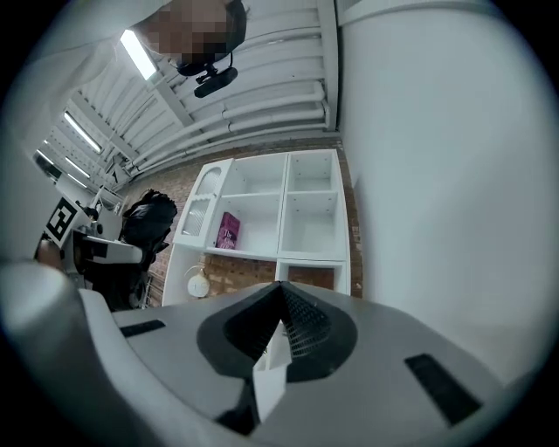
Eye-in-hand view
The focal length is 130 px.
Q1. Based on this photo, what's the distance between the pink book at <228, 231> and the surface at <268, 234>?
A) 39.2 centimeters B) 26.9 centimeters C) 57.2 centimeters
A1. B

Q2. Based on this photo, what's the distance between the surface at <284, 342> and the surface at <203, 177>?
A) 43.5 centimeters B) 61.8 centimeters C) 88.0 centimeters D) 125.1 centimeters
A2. D

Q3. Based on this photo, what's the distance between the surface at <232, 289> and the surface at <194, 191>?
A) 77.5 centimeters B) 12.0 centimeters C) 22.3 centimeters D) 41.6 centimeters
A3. A

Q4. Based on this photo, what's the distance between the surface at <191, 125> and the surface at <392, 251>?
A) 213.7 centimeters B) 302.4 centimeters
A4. A

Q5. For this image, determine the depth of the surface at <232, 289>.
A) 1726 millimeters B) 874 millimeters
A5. B

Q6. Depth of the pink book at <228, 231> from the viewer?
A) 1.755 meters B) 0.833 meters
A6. B

